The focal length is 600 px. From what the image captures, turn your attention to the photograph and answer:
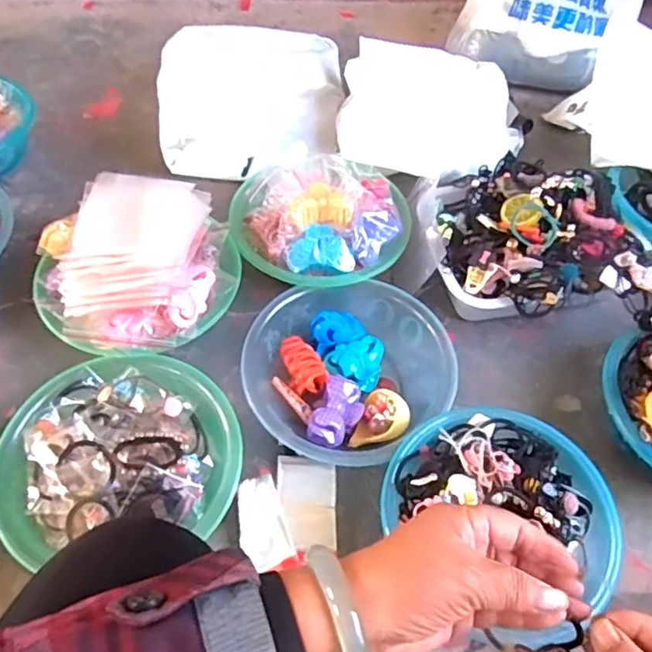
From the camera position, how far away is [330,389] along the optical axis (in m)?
0.69

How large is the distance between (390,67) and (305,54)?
0.14 meters

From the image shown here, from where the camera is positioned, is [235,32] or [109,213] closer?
[109,213]

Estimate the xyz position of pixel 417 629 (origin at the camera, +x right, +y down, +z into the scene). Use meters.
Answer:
(0.046, 0.151, 0.297)

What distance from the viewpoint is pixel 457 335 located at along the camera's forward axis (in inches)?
31.03

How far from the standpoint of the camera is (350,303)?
766mm

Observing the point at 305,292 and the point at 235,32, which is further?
the point at 235,32

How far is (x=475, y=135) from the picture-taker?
95.9 cm

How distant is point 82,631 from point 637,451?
22.70 inches

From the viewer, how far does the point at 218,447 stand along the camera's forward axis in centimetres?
62.4

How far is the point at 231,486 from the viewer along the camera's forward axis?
0.60 metres

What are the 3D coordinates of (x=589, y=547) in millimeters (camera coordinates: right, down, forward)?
(256, 215, 577)

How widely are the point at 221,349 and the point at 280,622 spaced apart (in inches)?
19.27

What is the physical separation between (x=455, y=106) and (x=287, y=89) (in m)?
0.27

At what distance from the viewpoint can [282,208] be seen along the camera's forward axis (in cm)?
78.5

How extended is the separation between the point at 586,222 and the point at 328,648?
63.1 cm

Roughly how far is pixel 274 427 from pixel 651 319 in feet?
1.51

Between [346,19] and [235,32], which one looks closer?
[235,32]

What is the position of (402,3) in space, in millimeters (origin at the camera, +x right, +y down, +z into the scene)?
(165, -691, 1275)

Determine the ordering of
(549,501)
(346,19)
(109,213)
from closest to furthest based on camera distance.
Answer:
(549,501), (109,213), (346,19)

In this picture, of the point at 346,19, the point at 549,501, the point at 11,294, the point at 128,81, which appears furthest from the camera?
the point at 346,19

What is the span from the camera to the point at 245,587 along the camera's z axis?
0.958ft

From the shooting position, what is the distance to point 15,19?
3.908 ft
